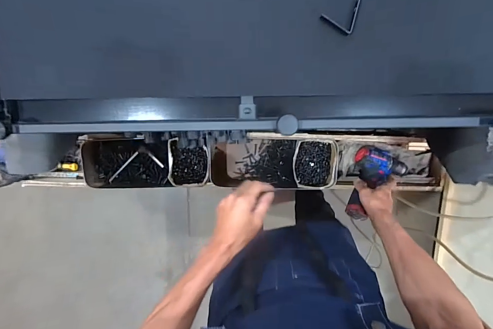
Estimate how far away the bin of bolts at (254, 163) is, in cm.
75.8
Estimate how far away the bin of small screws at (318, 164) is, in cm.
72.9
